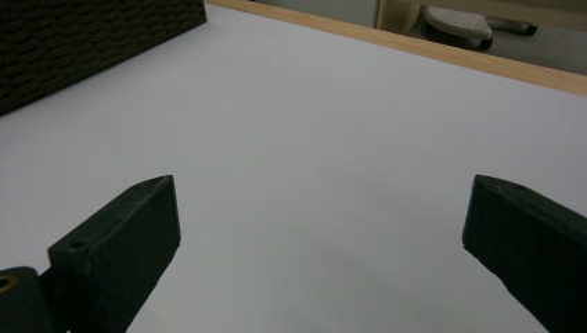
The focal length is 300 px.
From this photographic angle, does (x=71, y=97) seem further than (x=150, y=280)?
Yes

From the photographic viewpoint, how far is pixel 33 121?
1.126 ft

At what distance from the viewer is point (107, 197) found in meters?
0.259

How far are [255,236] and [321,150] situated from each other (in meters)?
0.106

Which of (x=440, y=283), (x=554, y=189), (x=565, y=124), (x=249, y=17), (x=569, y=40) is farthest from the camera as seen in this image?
(x=569, y=40)

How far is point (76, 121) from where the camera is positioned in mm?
339

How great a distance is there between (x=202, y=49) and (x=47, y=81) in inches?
7.83

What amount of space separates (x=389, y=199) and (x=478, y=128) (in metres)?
0.134

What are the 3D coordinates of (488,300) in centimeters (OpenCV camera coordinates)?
(12.1, 8.3, 18.5)

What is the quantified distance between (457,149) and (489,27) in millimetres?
1881

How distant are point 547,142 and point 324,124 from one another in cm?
20.7

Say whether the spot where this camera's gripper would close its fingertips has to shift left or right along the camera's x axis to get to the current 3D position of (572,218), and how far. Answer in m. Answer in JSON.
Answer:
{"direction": "right", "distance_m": 0.055}

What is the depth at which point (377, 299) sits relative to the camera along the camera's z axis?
0.189 metres

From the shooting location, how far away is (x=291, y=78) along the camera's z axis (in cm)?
37.8

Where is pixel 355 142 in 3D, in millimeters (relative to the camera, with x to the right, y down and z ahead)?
(60, -23, 291)

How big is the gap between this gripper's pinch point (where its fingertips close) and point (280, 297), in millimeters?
114

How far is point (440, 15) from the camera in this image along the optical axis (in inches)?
63.62

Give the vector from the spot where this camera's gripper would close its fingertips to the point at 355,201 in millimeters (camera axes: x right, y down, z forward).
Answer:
(41, 22, 130)

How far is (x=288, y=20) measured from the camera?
53.9cm

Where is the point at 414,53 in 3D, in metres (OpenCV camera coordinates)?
(0.173, -0.160, 0.427)

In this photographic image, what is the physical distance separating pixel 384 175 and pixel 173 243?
0.207 metres

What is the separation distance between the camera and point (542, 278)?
0.231ft

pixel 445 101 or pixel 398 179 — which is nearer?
pixel 398 179

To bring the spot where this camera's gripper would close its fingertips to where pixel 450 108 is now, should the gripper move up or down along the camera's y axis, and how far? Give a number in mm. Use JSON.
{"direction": "up", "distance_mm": 67}

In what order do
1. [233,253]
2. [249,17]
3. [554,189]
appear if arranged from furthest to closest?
1. [249,17]
2. [554,189]
3. [233,253]

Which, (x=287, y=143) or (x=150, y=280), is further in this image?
(x=287, y=143)

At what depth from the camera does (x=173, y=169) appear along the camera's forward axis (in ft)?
0.913
